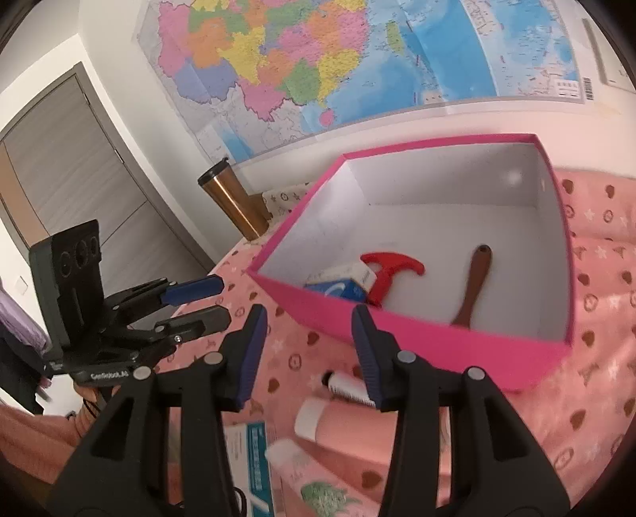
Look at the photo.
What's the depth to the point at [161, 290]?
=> 7 in from the camera.
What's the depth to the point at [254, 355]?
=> 3 in from the camera.
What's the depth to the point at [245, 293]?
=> 17 in from the camera.
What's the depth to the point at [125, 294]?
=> 7 in from the camera.
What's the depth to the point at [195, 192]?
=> 42 in from the camera.
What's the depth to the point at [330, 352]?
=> 10 in from the camera.
